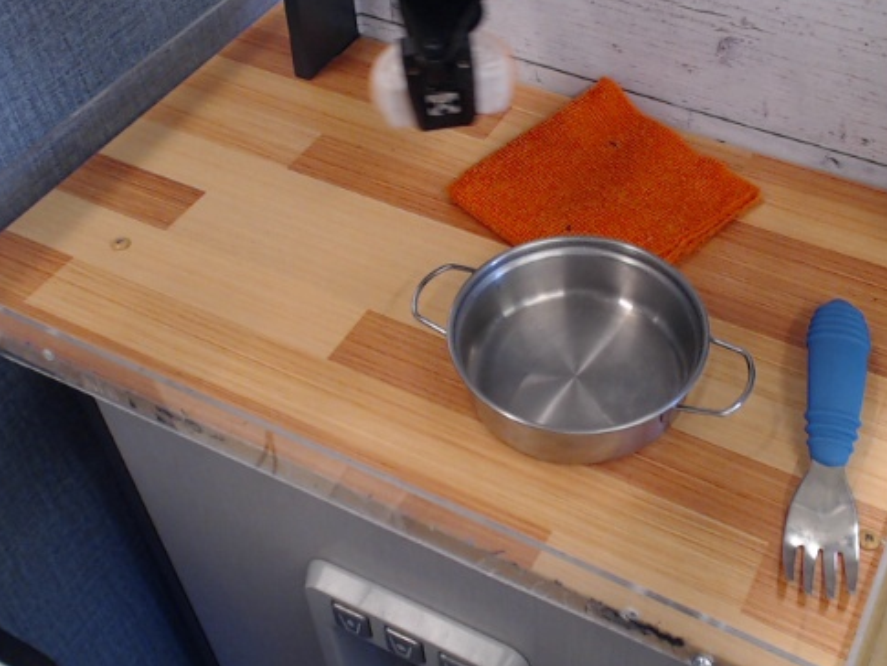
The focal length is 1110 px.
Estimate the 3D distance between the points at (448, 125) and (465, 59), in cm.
4.5
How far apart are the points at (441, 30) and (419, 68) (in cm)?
2.4
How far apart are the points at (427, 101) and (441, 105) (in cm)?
3.3
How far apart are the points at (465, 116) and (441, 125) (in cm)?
1.1
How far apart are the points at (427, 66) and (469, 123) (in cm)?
4.5
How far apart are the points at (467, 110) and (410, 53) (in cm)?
4.5
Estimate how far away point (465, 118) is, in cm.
46.4
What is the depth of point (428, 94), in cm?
45.1
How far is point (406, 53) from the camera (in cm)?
42.5
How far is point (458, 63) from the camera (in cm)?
42.9
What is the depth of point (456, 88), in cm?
41.6
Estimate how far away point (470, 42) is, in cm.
42.6
